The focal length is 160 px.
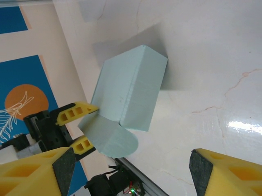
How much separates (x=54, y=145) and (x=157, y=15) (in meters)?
0.23

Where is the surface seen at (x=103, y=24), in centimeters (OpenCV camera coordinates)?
(-5.7, -15.7, 34.1)

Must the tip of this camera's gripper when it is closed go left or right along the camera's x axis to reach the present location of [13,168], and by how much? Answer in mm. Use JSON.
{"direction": "left", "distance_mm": 51}

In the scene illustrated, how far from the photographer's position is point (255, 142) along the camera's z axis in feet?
0.50

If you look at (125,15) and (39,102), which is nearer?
(125,15)

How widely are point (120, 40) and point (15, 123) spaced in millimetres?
634

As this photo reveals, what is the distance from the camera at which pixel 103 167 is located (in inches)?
34.11

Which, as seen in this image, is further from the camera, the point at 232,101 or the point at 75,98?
the point at 75,98

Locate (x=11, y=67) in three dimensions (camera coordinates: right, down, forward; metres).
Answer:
(-0.495, -0.127, 0.663)

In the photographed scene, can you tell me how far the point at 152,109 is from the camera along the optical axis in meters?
0.20

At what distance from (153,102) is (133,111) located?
1.25 inches

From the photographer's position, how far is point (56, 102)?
29.38 inches

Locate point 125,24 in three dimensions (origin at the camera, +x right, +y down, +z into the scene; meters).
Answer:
(-0.009, -0.124, 0.272)

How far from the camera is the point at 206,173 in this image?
75 millimetres

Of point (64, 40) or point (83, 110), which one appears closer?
point (83, 110)

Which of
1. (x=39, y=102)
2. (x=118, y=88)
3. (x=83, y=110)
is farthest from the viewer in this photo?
(x=39, y=102)

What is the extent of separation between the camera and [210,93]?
175 mm

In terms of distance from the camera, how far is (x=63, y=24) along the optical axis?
657 millimetres

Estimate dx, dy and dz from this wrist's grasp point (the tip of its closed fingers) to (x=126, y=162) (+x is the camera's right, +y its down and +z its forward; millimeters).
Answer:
(-15, 184, 449)

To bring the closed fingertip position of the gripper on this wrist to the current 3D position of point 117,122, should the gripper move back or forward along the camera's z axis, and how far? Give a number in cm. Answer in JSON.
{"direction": "forward", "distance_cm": 9.4}

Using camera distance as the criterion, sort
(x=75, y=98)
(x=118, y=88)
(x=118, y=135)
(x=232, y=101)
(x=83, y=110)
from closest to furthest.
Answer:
(x=232, y=101) < (x=118, y=135) < (x=118, y=88) < (x=83, y=110) < (x=75, y=98)

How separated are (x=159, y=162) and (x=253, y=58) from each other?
0.27 metres

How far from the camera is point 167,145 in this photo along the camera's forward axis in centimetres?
28.6

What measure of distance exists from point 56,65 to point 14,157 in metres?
0.59

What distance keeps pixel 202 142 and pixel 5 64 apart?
0.78m

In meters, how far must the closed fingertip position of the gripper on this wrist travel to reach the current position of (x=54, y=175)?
0.04

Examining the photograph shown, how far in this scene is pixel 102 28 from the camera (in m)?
0.35
